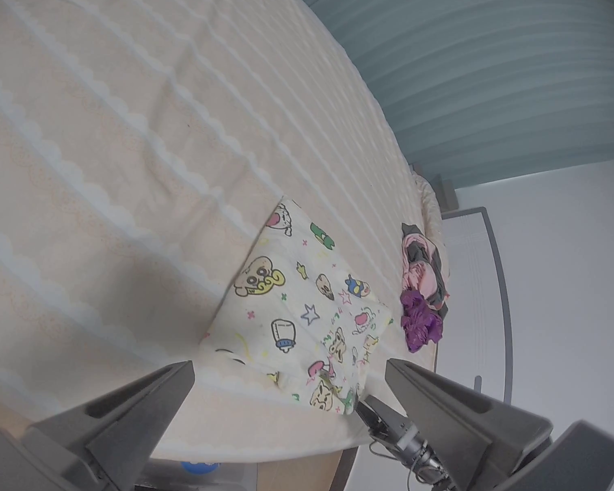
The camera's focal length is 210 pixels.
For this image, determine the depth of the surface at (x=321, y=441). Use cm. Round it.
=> I'd say 25 cm.
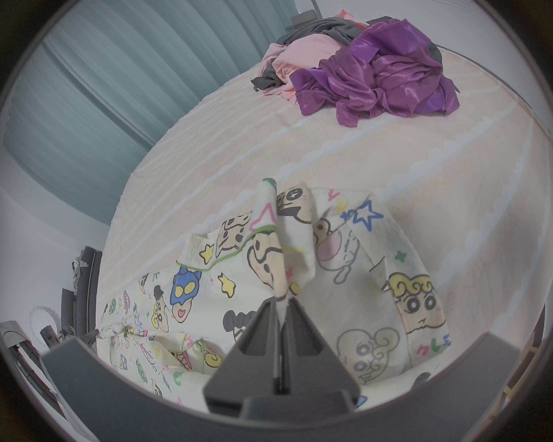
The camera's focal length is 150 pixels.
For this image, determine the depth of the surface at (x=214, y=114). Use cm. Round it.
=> I'd say 41 cm.
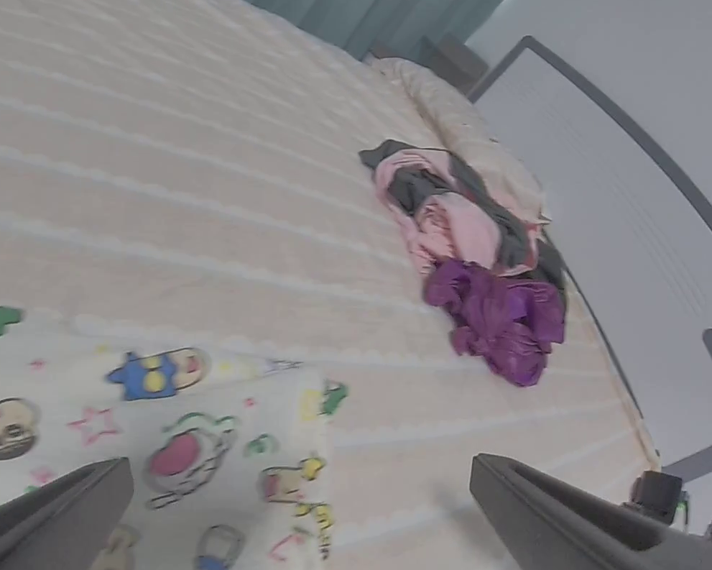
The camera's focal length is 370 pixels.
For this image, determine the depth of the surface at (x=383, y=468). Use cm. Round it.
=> I'd say 31 cm.
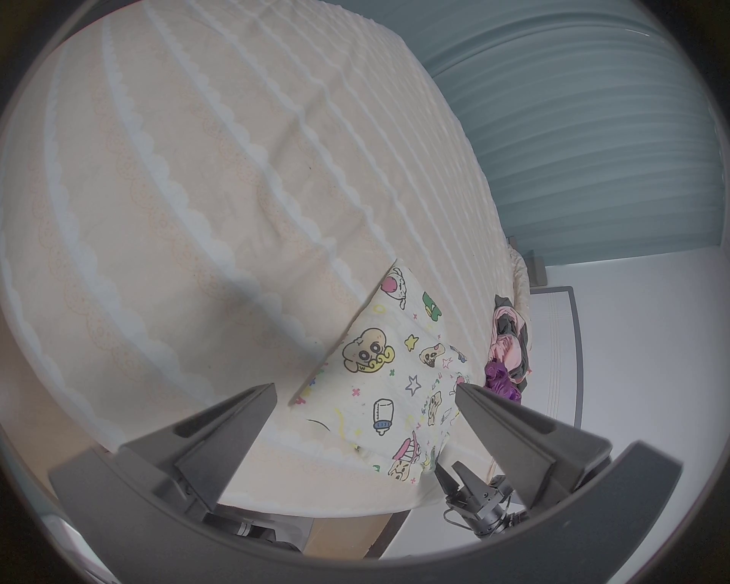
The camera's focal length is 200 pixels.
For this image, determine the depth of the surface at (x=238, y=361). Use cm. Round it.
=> I'd say 12 cm.
